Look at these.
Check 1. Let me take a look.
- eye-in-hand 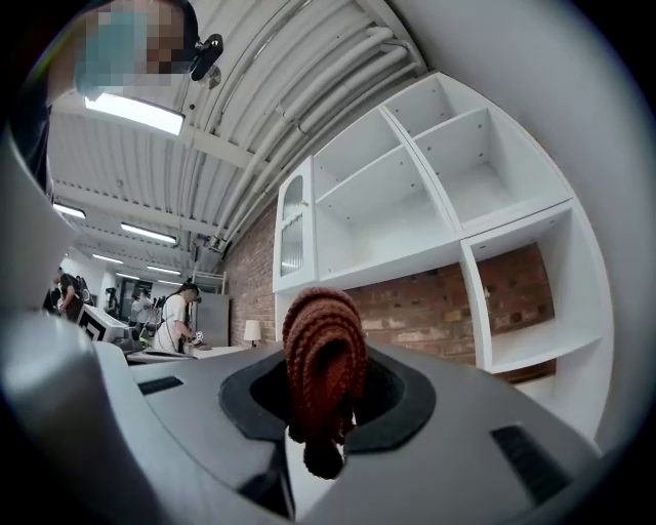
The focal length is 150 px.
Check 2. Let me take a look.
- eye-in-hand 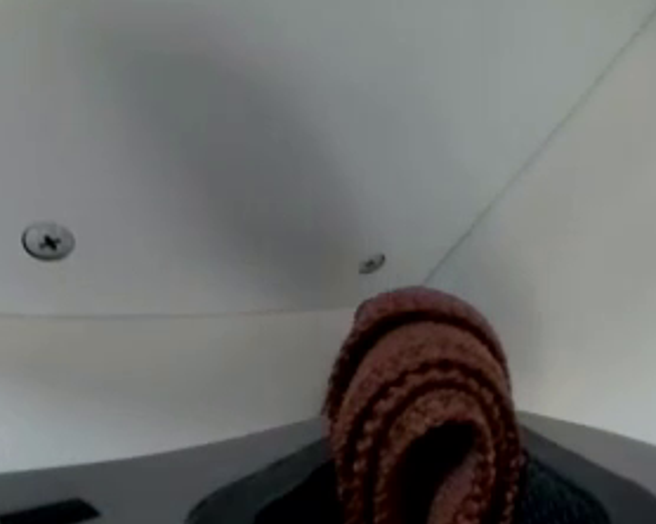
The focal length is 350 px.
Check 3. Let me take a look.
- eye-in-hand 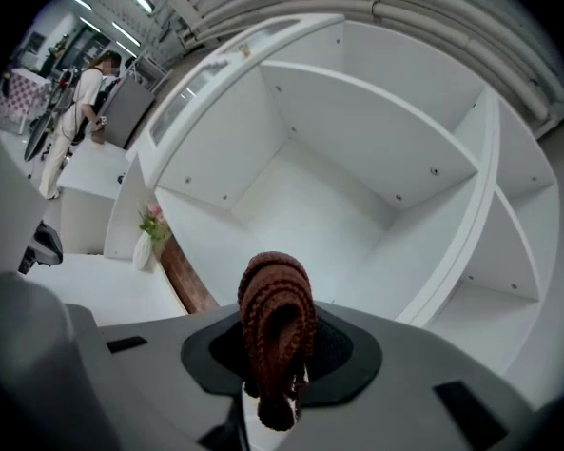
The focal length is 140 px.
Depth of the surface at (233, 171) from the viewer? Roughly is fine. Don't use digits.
Thirty-five centimetres
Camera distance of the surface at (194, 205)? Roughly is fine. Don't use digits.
Twenty-eight centimetres
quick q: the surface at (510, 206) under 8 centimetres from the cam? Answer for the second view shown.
No
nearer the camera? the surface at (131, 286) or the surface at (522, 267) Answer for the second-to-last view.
The surface at (131, 286)
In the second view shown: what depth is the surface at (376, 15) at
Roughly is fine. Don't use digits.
Eight centimetres
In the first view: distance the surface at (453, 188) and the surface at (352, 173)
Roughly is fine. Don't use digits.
Fifty-three centimetres
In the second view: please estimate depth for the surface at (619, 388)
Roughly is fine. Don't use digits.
Twelve centimetres
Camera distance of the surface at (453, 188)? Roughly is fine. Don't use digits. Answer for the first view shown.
Forty-six centimetres
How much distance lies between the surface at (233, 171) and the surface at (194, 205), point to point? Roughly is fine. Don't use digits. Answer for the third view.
Thirteen centimetres
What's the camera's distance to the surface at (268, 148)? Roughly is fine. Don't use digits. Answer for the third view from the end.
One hundred seventeen centimetres
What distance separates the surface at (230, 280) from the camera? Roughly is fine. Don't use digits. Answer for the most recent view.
Nineteen centimetres
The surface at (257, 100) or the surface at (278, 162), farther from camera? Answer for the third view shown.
The surface at (278, 162)
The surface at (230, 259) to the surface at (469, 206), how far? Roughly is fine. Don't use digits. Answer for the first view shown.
Three hundred sixty-one centimetres
